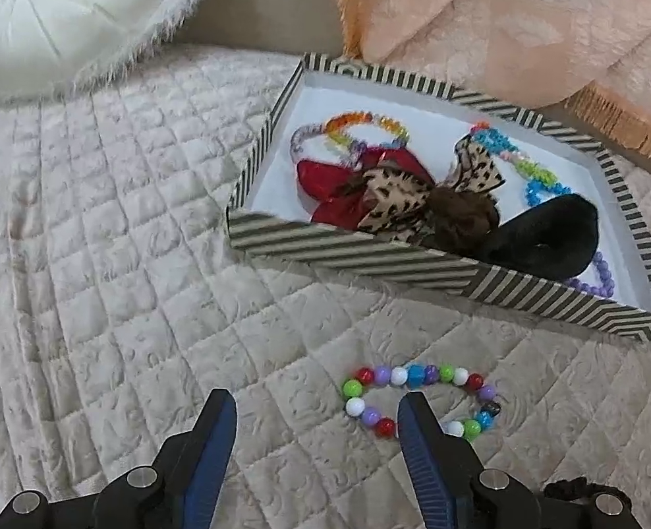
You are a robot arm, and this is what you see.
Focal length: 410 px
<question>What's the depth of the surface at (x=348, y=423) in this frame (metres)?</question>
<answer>0.187 metres.</answer>
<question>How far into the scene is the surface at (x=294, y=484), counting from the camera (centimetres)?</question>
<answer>16.5 centimetres.</answer>
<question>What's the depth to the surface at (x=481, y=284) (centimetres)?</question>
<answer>23.0 centimetres.</answer>
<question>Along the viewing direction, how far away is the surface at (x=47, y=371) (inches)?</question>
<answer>7.1 inches.</answer>
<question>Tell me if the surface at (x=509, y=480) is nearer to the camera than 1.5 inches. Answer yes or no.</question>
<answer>No.</answer>
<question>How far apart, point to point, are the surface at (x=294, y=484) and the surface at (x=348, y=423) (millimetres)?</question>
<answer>41 millimetres.</answer>
